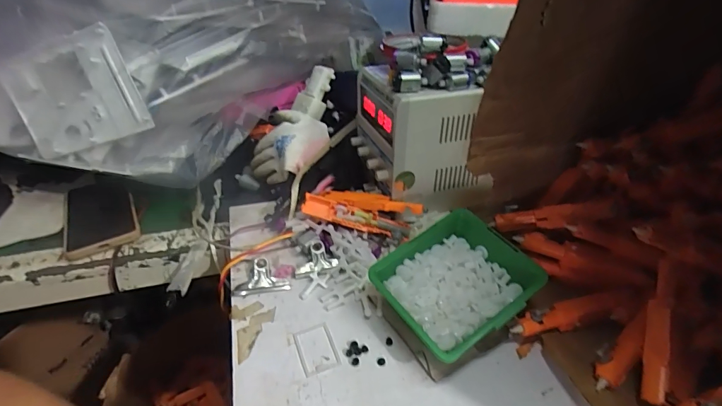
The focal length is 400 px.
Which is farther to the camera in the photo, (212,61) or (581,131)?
(212,61)

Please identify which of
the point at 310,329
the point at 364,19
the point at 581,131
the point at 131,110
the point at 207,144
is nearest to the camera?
the point at 310,329

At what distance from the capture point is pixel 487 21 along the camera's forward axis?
0.518 meters

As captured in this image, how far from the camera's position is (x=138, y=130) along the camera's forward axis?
0.466 m

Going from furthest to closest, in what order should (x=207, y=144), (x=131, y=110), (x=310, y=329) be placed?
1. (x=207, y=144)
2. (x=131, y=110)
3. (x=310, y=329)

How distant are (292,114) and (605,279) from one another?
40.4 cm

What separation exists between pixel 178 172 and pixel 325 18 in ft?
1.008

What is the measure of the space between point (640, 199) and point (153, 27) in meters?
0.556

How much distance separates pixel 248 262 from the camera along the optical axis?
0.425 metres

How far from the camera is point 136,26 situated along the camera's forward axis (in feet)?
1.482

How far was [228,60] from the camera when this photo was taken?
0.494 m

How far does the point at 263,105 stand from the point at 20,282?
375 mm

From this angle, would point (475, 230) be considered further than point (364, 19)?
No

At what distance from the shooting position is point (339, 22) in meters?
0.620

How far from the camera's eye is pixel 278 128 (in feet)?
1.698

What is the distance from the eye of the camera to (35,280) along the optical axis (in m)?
0.432

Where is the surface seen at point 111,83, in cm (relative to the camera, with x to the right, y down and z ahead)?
(-28.1, -13.5, 45.1)

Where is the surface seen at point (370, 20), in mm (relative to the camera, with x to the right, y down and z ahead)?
(17, -321, 703)

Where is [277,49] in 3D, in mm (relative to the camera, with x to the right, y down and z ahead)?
(-112, -205, 536)

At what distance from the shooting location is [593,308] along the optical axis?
14.29 inches

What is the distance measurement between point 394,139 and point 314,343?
21.1 centimetres

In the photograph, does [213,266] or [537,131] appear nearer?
[537,131]

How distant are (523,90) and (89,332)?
0.963 metres
